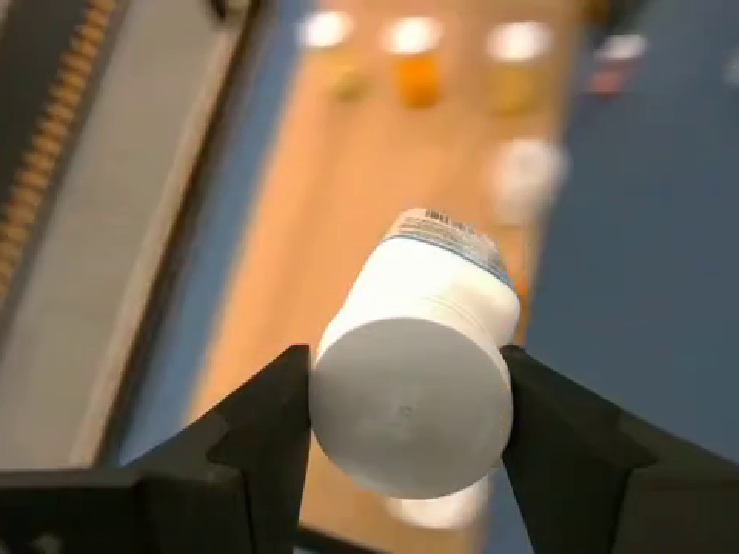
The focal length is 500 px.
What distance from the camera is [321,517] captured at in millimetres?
302

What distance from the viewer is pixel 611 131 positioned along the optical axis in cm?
47.9

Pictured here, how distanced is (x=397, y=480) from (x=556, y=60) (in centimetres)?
34.0

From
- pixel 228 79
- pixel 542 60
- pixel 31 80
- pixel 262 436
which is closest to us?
pixel 262 436

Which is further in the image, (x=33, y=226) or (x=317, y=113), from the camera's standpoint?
(x=33, y=226)

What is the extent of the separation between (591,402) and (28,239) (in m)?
1.937

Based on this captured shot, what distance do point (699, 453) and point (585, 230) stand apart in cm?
43.2

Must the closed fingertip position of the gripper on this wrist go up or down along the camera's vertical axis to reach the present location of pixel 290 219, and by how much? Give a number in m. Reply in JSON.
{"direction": "up", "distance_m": 0.061}

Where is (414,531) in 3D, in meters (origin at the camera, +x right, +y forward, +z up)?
(0.027, 0.292, -0.150)

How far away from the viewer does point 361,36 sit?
1.257 ft

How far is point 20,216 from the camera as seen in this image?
1.644m

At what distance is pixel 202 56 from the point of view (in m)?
1.664

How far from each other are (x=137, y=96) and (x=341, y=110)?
1.588 m

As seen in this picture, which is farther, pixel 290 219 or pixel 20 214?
pixel 20 214

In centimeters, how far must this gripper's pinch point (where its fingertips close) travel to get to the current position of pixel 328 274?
23.6

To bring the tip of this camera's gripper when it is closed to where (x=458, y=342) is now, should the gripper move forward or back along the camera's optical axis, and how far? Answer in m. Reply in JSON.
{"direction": "back", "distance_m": 0.024}

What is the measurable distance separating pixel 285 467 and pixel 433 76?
0.310 meters

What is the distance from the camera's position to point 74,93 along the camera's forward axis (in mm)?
1726

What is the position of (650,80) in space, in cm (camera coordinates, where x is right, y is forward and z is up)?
(26.9, 48.3, 18.8)

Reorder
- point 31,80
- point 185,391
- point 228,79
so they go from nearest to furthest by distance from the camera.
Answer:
1. point 185,391
2. point 228,79
3. point 31,80

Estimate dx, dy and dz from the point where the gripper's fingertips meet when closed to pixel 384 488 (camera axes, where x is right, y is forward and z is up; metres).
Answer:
(-0.005, -0.015, -0.020)

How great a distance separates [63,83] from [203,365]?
1.736 m

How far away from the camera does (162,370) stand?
0.505m

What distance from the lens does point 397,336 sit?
0.287ft

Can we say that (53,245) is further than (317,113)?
Yes

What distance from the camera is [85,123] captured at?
1685 mm

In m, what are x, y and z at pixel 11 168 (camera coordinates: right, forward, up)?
(-1.253, 1.700, 0.379)
